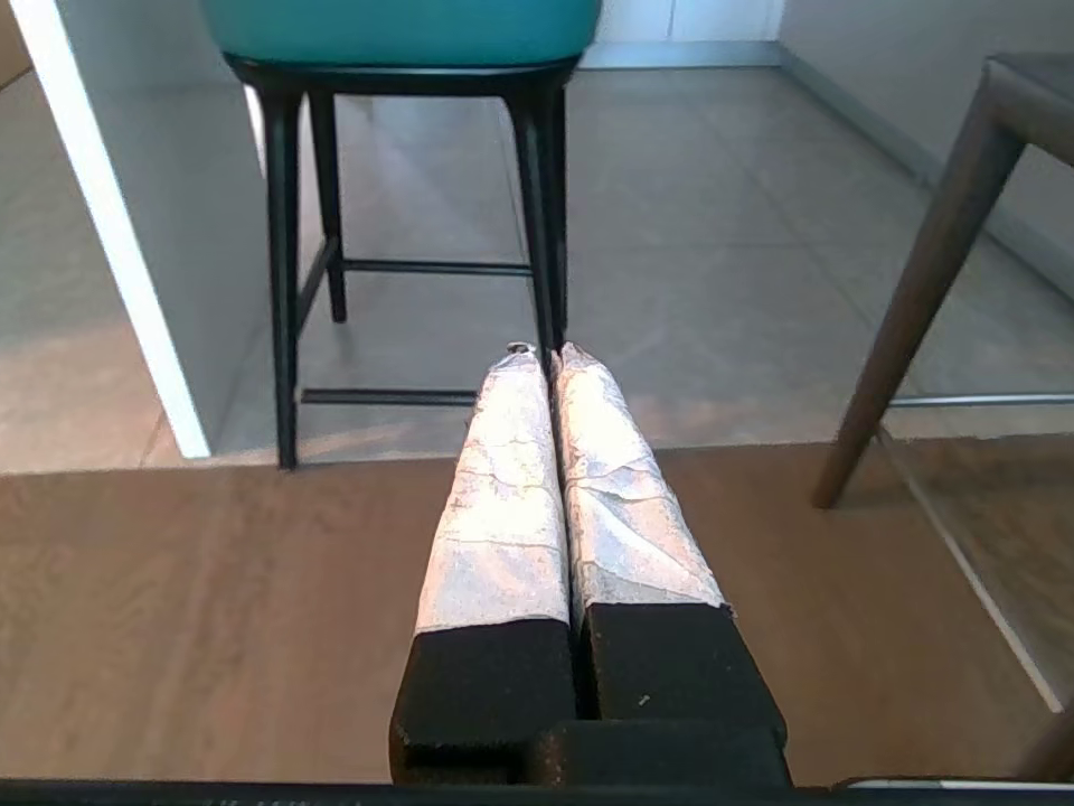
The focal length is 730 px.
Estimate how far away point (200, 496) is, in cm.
99.4
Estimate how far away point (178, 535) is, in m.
0.944
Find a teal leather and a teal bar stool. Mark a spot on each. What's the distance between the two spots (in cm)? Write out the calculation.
Teal leather: at (417, 40), depth: about 64.4 cm
Teal bar stool: at (308, 48), depth: about 65.5 cm
Gap across the image: about 10.1 cm
Depth gap = 65.5 - 64.4 = 1.1 cm
Distance = sqrt(gap across the image^2 + depth gap^2) = sqrt(10.1^2 + 1.1^2) = 10.2 cm
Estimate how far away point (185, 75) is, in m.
0.959
